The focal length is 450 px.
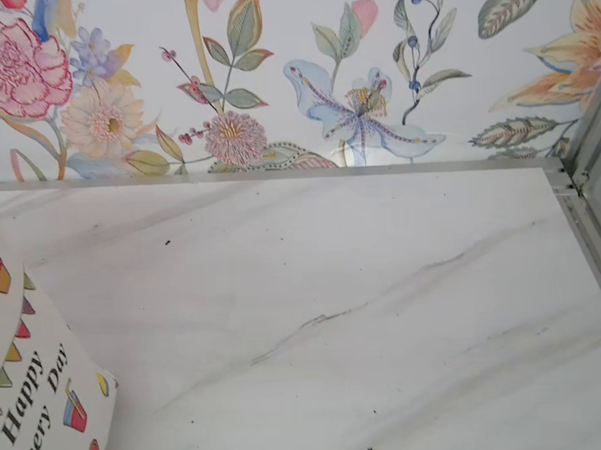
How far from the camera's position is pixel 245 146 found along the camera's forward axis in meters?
0.666

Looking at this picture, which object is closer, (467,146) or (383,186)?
(383,186)

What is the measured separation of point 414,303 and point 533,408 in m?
0.138

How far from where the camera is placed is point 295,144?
66.8 cm

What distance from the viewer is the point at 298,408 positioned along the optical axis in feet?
1.411

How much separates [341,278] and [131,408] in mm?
264

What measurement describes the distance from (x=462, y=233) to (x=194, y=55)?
1.280 feet

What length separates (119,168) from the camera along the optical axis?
67.9 centimetres

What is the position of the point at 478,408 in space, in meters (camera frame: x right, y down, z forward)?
(0.160, 0.158, 0.430)

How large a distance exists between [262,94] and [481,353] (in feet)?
1.292

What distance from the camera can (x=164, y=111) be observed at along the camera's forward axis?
0.624 m

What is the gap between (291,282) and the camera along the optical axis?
52.6 centimetres

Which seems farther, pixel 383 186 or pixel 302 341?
pixel 383 186

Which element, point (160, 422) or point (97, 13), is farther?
point (97, 13)

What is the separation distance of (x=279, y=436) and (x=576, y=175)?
51.5 cm

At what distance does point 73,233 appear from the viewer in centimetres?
59.0

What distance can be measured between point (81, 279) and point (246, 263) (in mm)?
212

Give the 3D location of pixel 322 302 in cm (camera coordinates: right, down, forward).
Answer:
(2.2, 8.1, 50.9)

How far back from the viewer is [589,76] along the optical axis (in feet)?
1.977

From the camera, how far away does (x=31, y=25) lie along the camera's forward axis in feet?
1.766

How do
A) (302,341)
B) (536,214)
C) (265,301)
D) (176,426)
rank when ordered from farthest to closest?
1. (536,214)
2. (265,301)
3. (302,341)
4. (176,426)

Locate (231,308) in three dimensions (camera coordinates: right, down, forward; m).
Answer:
(-0.082, 0.089, 0.507)

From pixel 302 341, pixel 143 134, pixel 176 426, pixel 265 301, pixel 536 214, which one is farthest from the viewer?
pixel 143 134
